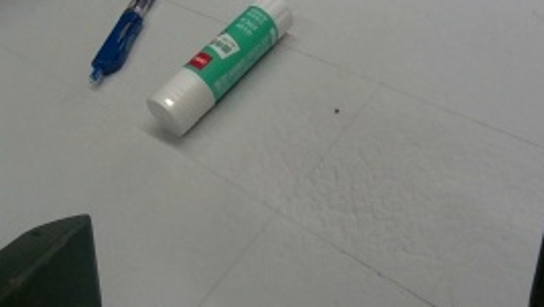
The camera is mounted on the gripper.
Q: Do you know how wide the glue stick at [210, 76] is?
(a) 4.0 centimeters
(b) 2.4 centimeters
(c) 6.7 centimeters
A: (b) 2.4 centimeters
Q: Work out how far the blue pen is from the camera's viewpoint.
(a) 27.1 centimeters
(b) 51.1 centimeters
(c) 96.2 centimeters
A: (a) 27.1 centimeters
